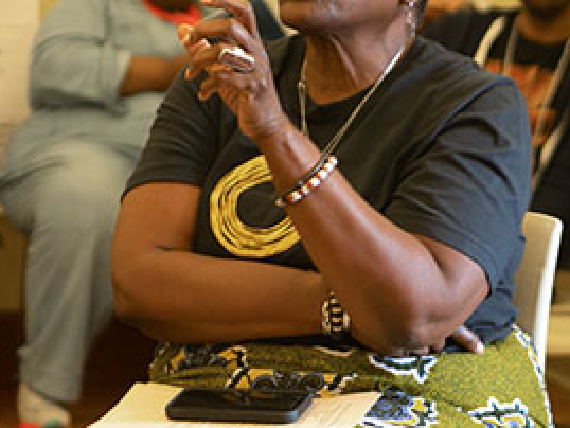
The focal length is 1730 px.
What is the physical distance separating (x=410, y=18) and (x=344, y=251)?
57 centimetres

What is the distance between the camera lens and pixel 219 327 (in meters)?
2.35

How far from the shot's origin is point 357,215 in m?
2.14

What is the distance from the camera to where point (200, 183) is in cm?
251

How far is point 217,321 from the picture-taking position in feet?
7.69

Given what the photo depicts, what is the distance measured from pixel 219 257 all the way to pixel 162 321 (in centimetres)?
12

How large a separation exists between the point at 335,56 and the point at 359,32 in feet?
0.17

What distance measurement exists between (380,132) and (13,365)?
384 centimetres

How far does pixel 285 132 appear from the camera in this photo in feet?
7.06

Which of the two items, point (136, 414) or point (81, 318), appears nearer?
point (136, 414)

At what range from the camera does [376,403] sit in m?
2.27

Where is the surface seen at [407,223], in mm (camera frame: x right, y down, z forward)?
(160, 12, 2252)

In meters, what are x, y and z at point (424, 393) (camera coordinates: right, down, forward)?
(0.19, 0.24, 2.32)

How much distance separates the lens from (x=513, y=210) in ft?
7.76

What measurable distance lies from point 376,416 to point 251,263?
28 cm

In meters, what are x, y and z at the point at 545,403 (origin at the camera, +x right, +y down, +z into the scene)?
(0.37, 0.27, 2.46)

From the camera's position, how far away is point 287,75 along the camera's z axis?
8.58ft

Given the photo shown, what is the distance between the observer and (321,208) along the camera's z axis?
2137mm

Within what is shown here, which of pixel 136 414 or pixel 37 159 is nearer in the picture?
pixel 136 414

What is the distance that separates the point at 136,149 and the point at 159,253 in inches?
123
